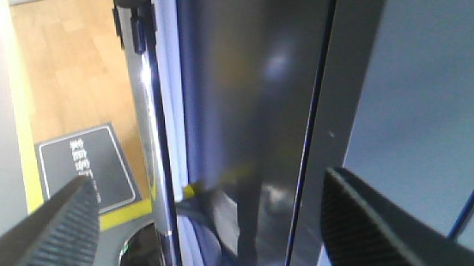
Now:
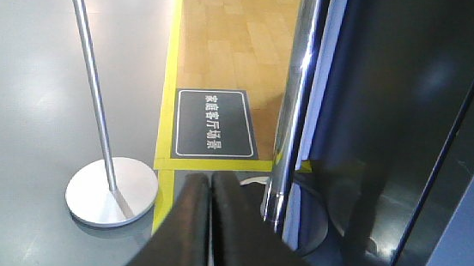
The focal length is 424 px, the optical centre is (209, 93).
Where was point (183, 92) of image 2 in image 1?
[43, 147]
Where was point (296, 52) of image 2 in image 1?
[143, 130]
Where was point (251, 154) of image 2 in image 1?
[133, 196]
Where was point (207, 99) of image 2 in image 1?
[72, 146]
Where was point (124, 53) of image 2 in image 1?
out of view
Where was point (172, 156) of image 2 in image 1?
hidden
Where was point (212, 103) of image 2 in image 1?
[79, 150]
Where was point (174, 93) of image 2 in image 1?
[34, 152]
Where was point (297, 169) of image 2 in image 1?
[180, 198]
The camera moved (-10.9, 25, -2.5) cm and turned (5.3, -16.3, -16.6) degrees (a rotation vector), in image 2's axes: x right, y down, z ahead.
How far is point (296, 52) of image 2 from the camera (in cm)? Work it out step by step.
Match in image 1: (143, 130)
Lens distortion: small
Without the rotation = (143, 130) rotated by (-5.3, 16.3, 16.6) degrees = (249, 166)
Shift in y = 166 - 52 = 114 px
Pixels from centre = 166 - 93 = 73 px
Depth = (focal length × move down - pixels from centre × move ahead) / shift = (424 × 25 - 73 × (-2.5)) / 114 = (10600 - (-182.5)) / 114 = 10782.5 / 114 = 94.6 cm
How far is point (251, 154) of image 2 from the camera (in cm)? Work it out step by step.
Match in image 1: (133, 196)
Lens distortion: small
Without the rotation = (133, 196) rotated by (-5.3, 16.3, 16.6) degrees = (220, 227)
Shift in y = 227 - 154 = 73 px
Pixels from centre = 227 - 93 = 134 px
Depth = (focal length × move down - pixels from centre × move ahead) / shift = (424 × 25 - 134 × (-2.5)) / 73 = (10600 - (-335)) / 73 = 10935 / 73 = 149.8 cm
